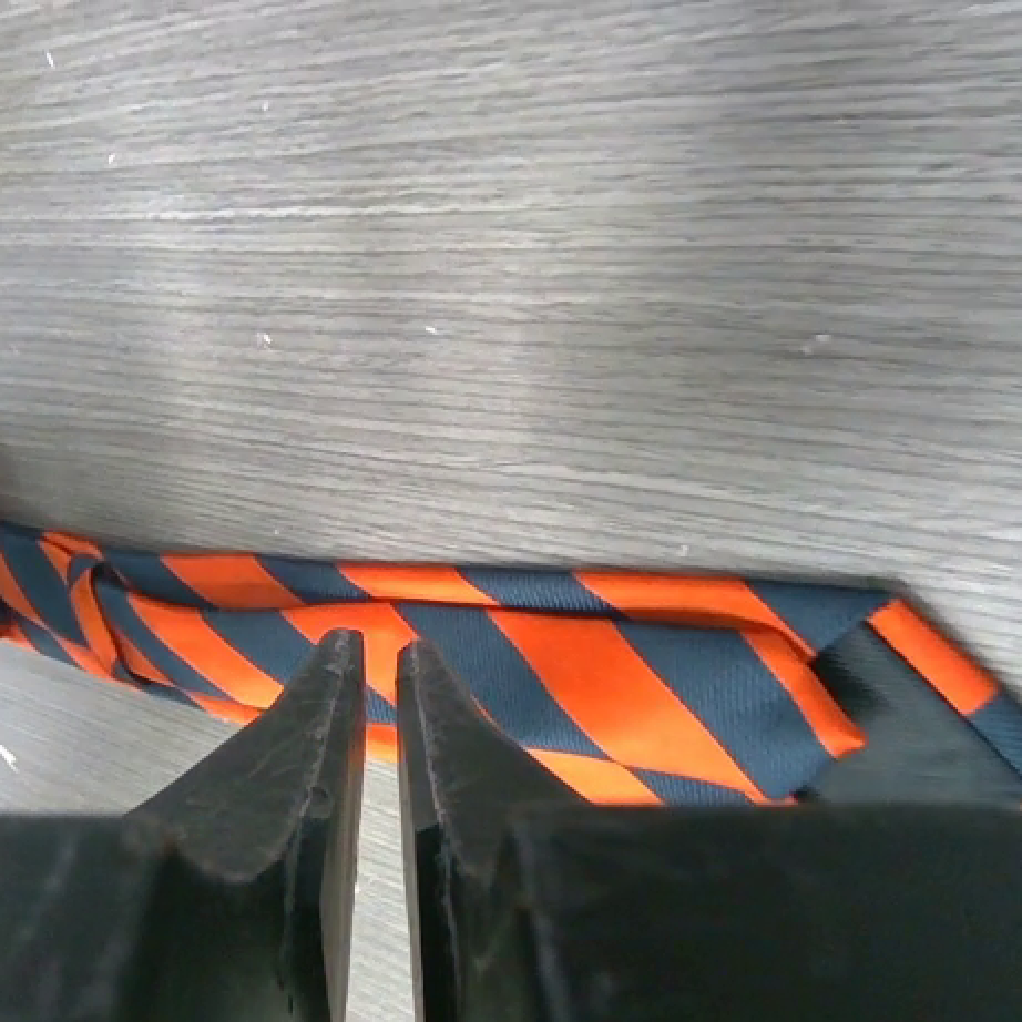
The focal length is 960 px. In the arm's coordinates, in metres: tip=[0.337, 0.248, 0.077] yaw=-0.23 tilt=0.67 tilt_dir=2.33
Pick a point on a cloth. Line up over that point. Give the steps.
Cloth: pixel (646, 677)
Spot straight below the gripper: (554, 500)
Error right in the picture ≈ 0.026 m
Error up in the picture ≈ -0.029 m
Picture right, in the arm's axes = (cos(yaw), sin(yaw)) = (cos(-0.23), sin(-0.23)) = (0.974, -0.228)
Picture up, in the arm's axes = (-sin(yaw), cos(yaw)) = (0.228, 0.974)
Move = error right * picture right + error up * picture up = 0.026 * (0.974, -0.228) + (-0.029) * (0.228, 0.974) = (0.019, -0.034) m
New position = tip + move = (0.337, 0.248) + (0.019, -0.034) = (0.356, 0.214) m
Distance to move = sqrt(0.019^2 + (-0.034)^2) = 0.039 m
Already lined up (within 0.02 m)? 0.039 >= 0.02, so no
